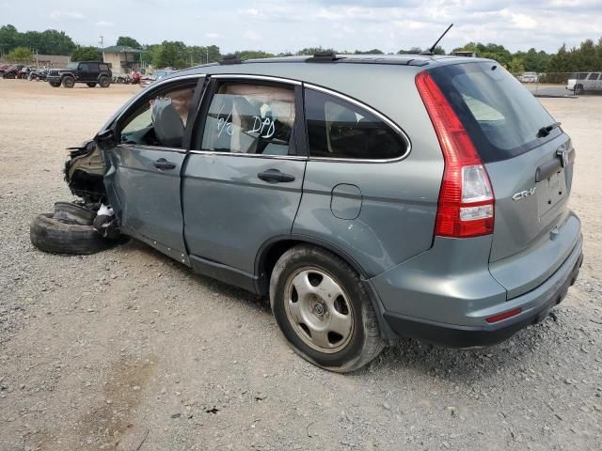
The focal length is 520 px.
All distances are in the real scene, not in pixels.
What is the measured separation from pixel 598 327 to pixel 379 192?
2151 mm

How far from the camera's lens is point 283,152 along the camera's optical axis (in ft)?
10.3

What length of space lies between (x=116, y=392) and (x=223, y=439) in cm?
77

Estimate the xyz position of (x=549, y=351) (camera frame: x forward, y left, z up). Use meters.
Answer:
(3.36, -1.61, -0.82)

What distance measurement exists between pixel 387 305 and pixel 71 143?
1110cm

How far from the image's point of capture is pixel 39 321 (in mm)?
3756

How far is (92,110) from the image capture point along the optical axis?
21266mm

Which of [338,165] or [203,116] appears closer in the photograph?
[338,165]

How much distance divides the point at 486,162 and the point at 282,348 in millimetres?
1778

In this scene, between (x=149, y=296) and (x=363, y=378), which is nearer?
(x=363, y=378)

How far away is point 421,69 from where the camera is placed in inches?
107

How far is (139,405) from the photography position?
2.89m

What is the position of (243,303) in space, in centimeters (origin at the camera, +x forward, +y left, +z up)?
(405, 45, -61)

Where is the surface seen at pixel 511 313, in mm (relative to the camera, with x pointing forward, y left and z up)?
(2574, -1044, -437)

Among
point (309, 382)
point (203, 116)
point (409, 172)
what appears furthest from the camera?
point (203, 116)

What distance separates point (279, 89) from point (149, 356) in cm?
190

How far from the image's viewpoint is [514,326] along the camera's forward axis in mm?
2605

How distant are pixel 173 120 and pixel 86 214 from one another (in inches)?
70.4

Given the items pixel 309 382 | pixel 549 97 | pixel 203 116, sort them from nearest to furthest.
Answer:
pixel 309 382
pixel 203 116
pixel 549 97

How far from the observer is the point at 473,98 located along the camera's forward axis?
9.16ft

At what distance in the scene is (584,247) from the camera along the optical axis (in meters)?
5.15

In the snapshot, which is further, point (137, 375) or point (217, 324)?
point (217, 324)

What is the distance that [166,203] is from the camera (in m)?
3.94
